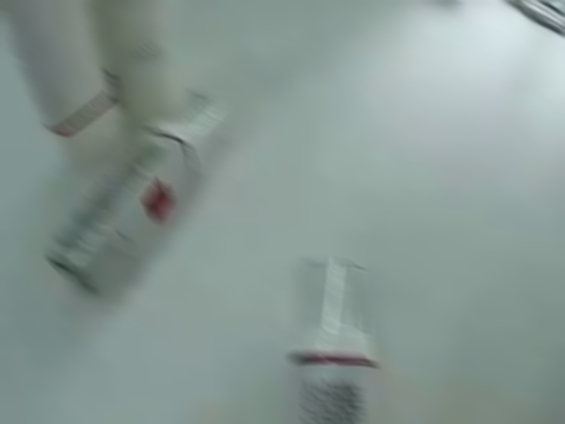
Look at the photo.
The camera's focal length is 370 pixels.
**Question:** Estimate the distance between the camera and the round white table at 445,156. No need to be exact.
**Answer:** About 22 cm.

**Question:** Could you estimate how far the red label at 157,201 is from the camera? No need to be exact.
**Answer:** About 17 cm.

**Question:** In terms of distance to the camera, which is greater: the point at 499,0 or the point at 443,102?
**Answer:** The point at 499,0.

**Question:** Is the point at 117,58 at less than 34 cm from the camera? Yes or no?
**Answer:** Yes.

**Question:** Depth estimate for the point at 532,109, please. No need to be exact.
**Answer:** About 29 cm.

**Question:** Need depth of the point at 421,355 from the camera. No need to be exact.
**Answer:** About 14 cm.

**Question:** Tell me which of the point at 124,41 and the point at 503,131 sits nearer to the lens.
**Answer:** The point at 124,41.

